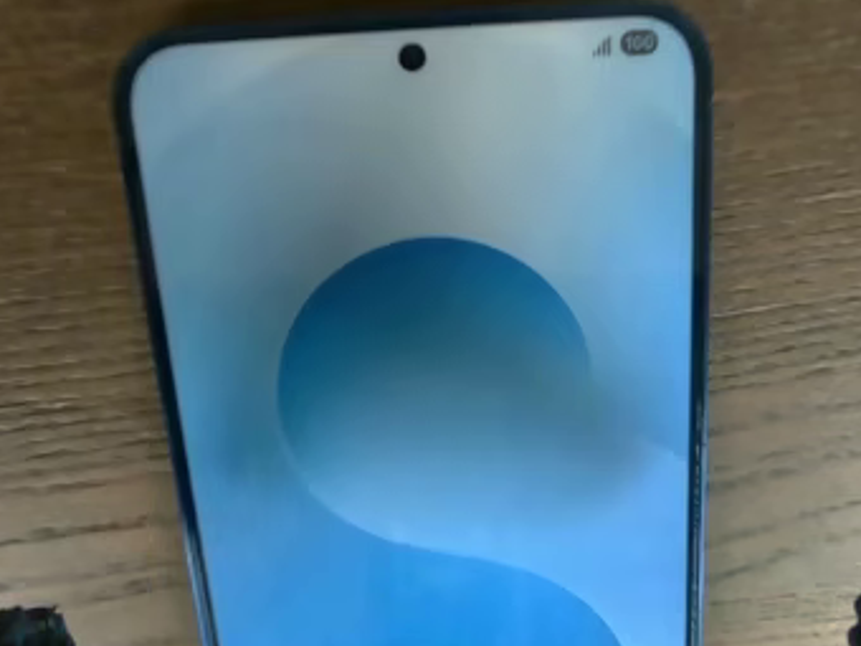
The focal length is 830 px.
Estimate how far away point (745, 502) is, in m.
0.131
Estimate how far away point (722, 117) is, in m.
0.115
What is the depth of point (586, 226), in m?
0.109
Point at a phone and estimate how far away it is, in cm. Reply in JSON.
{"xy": [416, 181], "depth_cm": 10.7}
